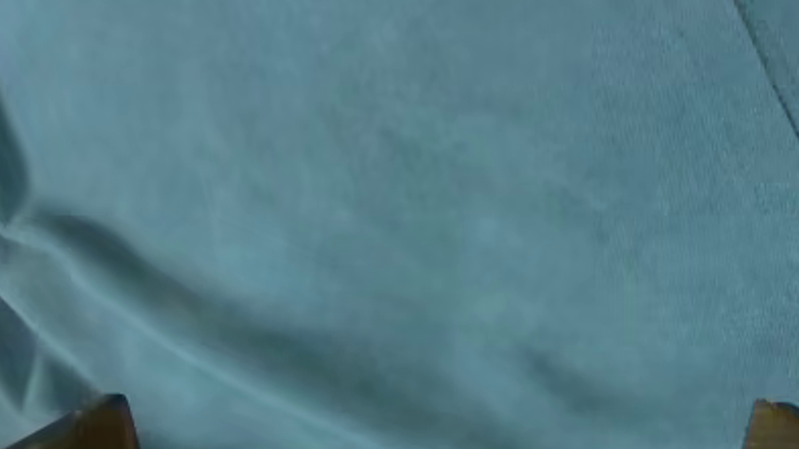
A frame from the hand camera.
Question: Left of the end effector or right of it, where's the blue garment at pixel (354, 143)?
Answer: left

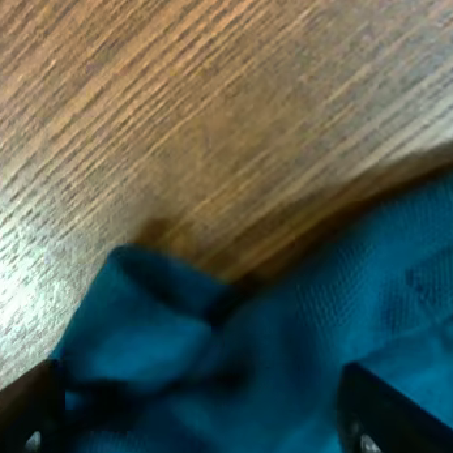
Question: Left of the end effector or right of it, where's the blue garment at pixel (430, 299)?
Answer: right

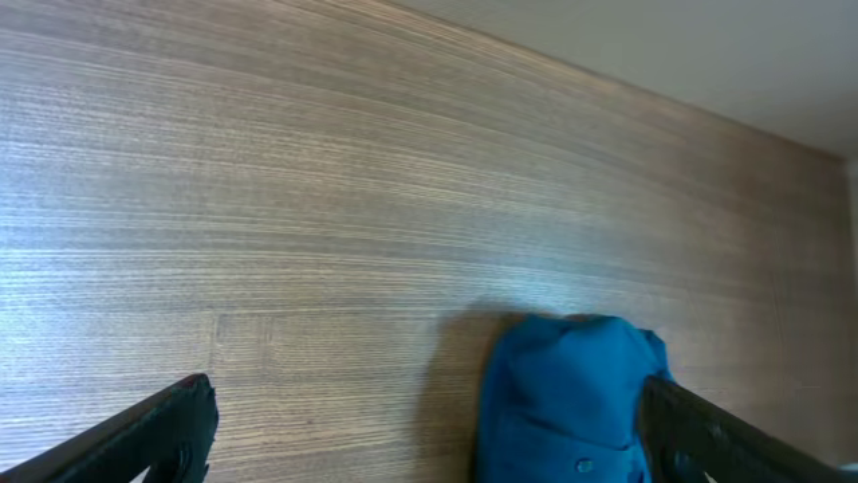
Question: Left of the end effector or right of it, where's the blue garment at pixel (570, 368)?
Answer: right

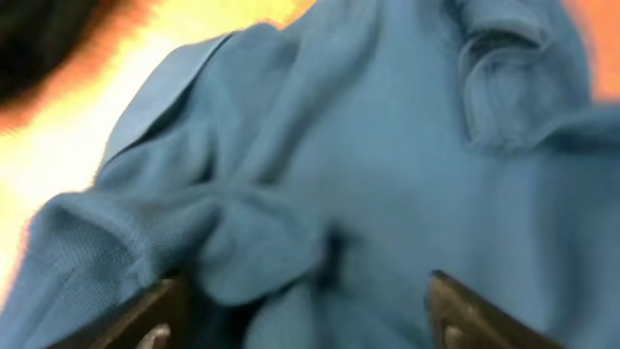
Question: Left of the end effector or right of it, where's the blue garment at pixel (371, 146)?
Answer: right

